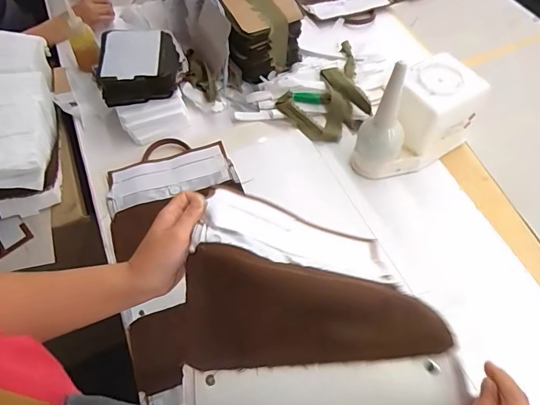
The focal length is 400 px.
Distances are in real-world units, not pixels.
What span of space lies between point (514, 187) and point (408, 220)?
0.253 m

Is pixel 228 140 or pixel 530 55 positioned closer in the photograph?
pixel 228 140

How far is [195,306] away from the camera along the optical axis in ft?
1.231

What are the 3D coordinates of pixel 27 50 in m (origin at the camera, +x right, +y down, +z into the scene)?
(-0.527, -0.330, 0.889)

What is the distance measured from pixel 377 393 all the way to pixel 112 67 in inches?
29.14

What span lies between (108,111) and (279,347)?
0.759m

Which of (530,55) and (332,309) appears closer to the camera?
(332,309)

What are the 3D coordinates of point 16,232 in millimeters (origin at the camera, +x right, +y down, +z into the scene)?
(-481, 56, 776)

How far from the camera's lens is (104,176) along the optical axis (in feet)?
2.679

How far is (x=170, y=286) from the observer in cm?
43.0

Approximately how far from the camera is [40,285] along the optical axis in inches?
15.40

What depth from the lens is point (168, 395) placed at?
57.5 centimetres

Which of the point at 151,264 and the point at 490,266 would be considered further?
the point at 490,266

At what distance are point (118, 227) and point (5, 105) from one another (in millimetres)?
321

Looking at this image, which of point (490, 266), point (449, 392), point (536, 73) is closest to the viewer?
point (449, 392)

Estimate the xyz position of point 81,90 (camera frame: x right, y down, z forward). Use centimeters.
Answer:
(-43.9, -26.2, 94.8)

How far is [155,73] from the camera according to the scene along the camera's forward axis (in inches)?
31.69

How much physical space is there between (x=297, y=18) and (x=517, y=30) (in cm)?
65.8

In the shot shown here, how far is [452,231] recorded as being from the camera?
75.1 cm

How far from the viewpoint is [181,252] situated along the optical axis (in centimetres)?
40.8

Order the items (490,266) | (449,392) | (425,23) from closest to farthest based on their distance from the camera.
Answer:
1. (449,392)
2. (490,266)
3. (425,23)

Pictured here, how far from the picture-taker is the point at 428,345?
35.1 cm

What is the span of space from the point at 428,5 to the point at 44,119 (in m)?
1.076
